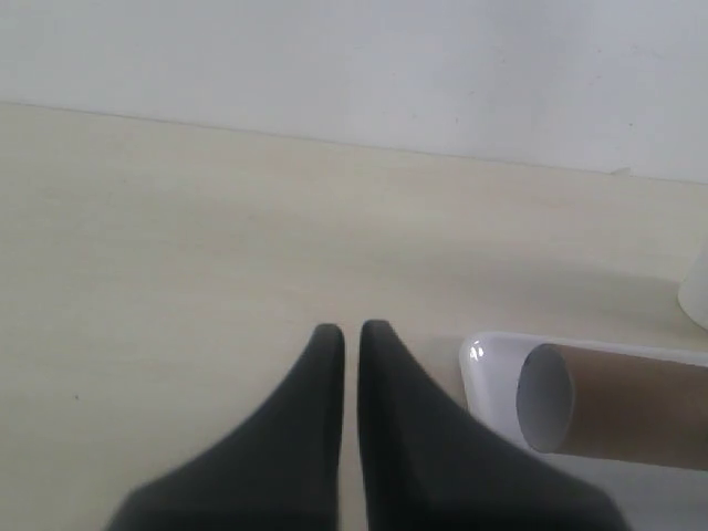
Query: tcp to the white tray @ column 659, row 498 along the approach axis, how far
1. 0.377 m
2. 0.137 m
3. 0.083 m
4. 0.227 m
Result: 2.
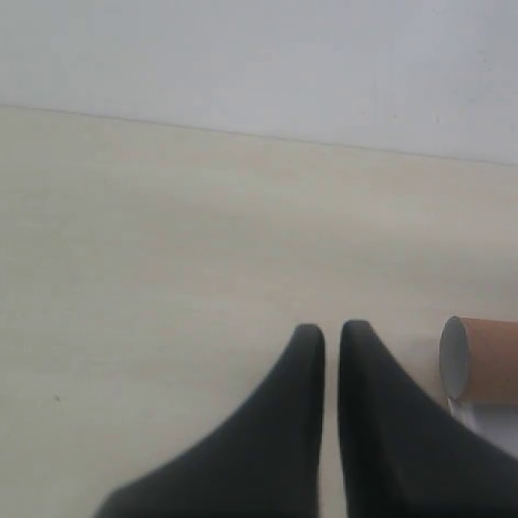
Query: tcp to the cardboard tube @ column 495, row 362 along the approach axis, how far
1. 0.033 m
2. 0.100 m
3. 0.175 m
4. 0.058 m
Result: 3.
